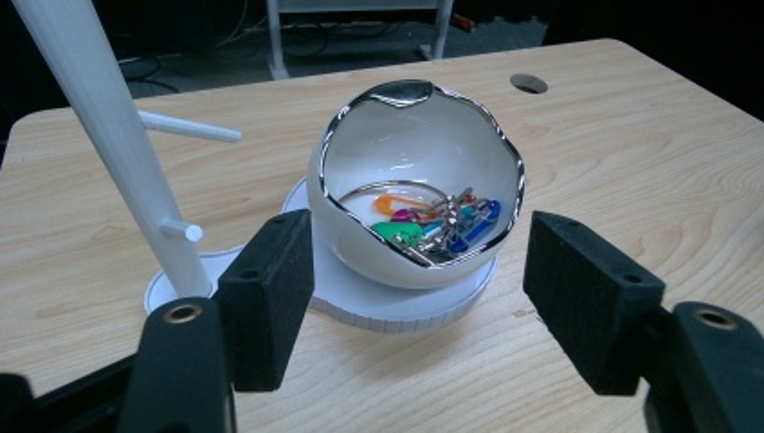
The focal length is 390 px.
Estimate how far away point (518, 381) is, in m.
0.24
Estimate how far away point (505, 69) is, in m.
0.52
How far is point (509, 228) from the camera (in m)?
0.23
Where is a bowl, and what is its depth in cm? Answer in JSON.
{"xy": [417, 161], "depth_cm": 29.8}
